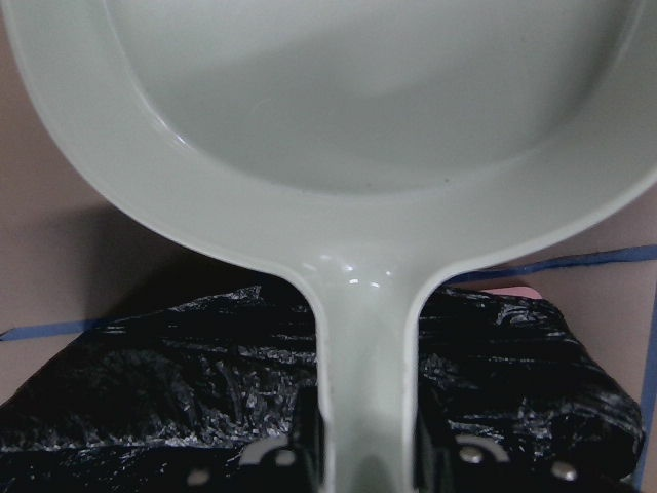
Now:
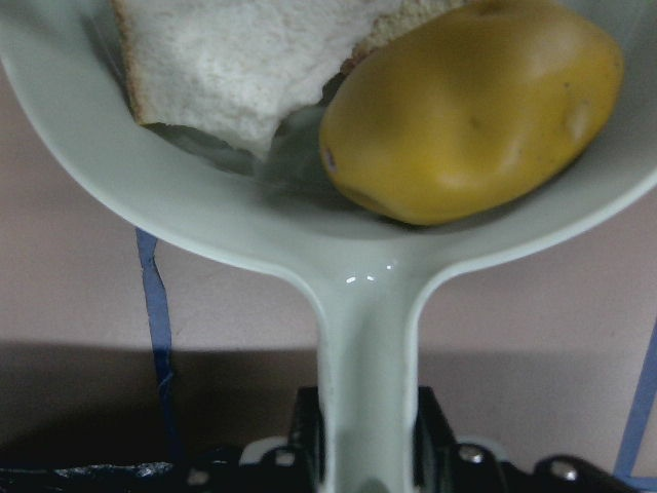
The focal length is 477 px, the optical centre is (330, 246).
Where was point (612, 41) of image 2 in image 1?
out of view
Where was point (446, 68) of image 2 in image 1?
out of view
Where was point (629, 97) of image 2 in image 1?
out of view
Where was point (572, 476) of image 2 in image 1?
on the gripper
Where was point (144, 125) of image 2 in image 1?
out of view
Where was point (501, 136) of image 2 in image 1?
out of view
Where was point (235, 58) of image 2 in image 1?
out of view
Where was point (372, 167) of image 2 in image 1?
out of view
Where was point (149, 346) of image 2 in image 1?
hidden
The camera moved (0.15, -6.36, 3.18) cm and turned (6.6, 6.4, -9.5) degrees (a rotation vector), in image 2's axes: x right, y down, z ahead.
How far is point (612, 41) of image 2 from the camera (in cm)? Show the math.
Same point in image 1: out of view, so can't triangulate
Depth: about 13.7 cm
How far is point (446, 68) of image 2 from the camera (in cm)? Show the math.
Same point in image 1: out of view, so can't triangulate
Depth: about 13.1 cm
